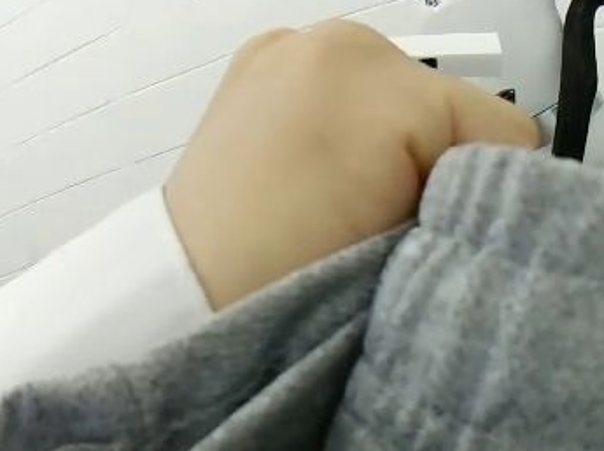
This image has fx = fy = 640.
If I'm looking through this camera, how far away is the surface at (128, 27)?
Relative to the camera, the surface at (128, 27) sits at a depth of 6 ft.
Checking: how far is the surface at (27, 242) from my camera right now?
Seen from the camera, the surface at (27, 242) lies at a depth of 6 ft.
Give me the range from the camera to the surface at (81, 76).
Measured from the camera, the surface at (81, 76) is 6 ft away.
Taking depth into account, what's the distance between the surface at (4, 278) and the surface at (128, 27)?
The segment joining the surface at (4, 278) and the surface at (128, 27) has a length of 3 ft.
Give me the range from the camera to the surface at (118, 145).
From the lens, the surface at (118, 145) is about 6 ft away.
